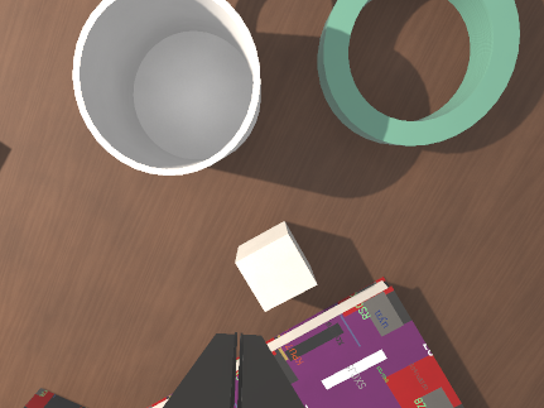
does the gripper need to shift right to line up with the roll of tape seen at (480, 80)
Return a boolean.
True

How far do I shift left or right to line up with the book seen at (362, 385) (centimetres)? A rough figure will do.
8 centimetres right, approximately.

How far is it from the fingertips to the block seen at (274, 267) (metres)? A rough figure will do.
That's about 0.11 metres.

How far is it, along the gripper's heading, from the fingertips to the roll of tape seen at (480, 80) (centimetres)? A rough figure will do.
Something like 11 centimetres.

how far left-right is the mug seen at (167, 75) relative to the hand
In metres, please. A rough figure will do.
For the mug seen at (167, 75): 0.05 metres left.

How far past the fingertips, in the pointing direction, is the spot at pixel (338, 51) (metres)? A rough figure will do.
Approximately 0.11 metres.

